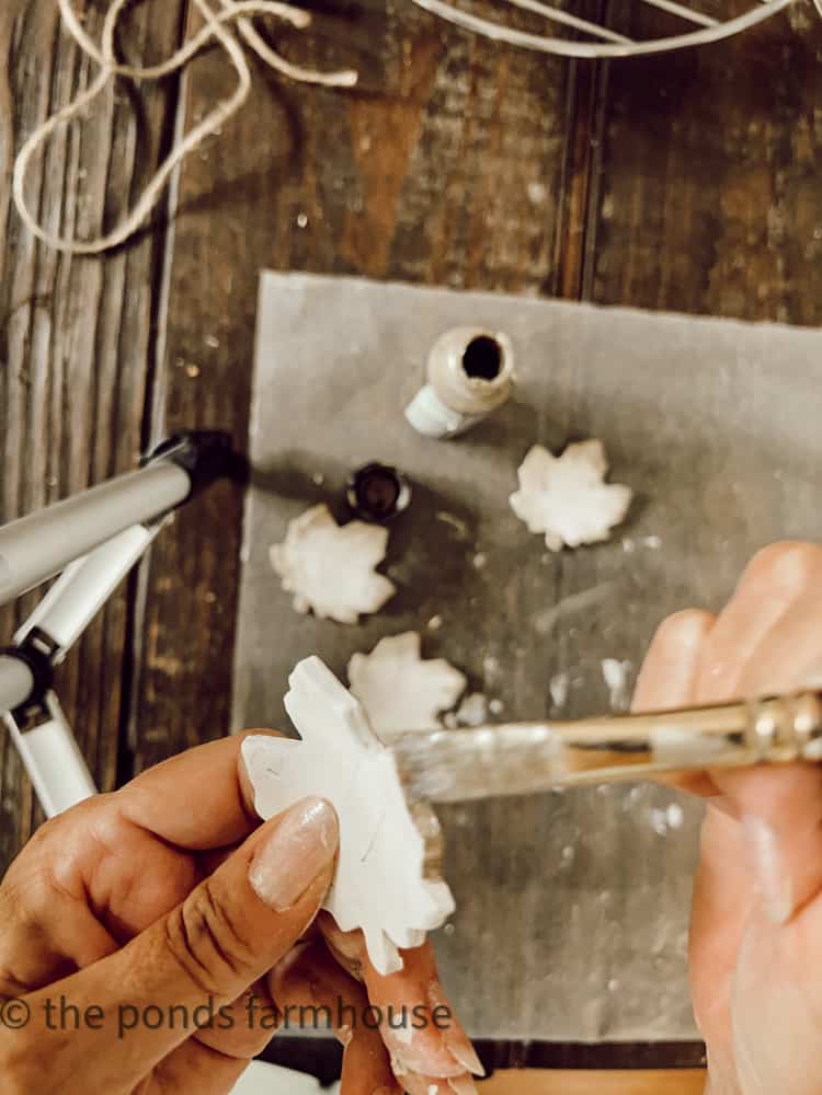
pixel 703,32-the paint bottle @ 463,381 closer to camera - The paint bottle @ 463,381
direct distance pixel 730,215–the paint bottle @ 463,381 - 0.137 meters
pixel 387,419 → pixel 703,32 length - 0.170 meters
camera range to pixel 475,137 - 0.445 meters
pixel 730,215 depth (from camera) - 0.456 meters
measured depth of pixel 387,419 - 0.439 meters
